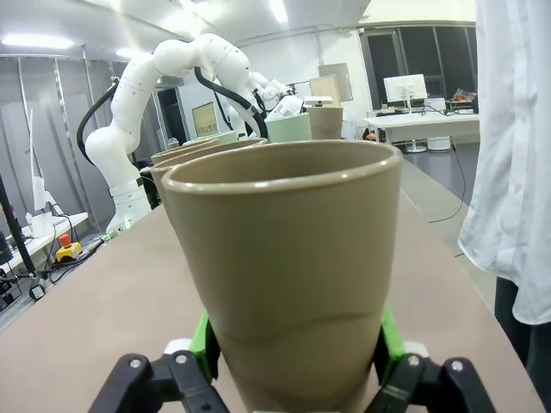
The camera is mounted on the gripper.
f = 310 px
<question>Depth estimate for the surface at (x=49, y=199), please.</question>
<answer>about 3.5 ft</answer>
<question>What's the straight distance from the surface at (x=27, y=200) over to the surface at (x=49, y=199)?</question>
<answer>about 8.1 ft</answer>
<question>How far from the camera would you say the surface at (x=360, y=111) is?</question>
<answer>about 18.4 ft</answer>
